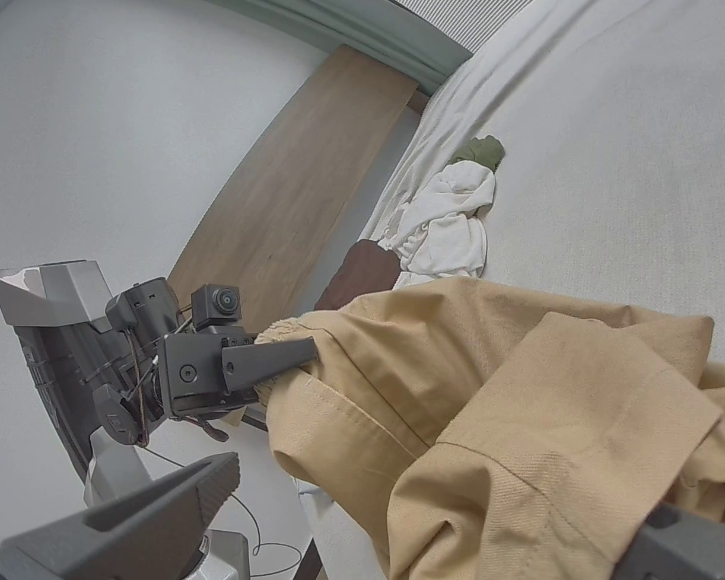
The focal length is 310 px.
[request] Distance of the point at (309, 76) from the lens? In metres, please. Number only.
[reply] 1.077
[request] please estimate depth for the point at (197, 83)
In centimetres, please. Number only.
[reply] 100.0
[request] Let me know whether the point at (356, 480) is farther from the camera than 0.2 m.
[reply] no
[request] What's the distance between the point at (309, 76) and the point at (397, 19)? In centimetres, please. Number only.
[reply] 40.4
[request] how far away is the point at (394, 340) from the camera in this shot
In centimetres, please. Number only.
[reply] 17.4
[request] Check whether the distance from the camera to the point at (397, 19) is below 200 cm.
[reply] yes
